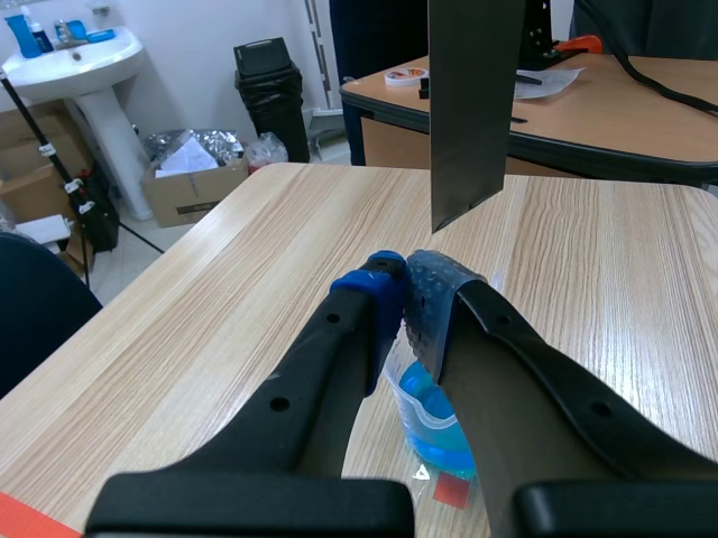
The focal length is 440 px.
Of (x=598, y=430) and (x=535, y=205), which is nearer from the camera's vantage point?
(x=598, y=430)

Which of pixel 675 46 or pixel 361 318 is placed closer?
pixel 361 318

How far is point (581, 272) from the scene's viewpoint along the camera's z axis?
1.361ft

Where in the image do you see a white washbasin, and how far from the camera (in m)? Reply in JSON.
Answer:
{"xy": [74, 62], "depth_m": 1.866}

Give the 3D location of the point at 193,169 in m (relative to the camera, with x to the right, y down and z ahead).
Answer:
(-0.752, -0.477, 1.954)

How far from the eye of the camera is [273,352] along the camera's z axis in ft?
1.275

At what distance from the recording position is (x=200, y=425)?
13.37 inches

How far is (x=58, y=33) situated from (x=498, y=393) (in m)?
2.537

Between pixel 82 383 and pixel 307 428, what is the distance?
1.346 feet

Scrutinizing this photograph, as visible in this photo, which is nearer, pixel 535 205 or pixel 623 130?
pixel 535 205

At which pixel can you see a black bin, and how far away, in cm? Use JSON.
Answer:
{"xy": [269, 79], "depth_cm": 208.7}

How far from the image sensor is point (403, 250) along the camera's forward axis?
1.564 ft

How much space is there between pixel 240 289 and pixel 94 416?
0.172m

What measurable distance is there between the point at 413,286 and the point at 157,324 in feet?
1.270

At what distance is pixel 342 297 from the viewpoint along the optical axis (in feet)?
0.336

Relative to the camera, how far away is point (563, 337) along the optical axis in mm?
359

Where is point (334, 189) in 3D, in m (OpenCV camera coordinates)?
(-0.038, -0.119, 0.604)

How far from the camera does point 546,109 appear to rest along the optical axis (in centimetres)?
67.6

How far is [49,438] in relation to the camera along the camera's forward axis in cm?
34.8
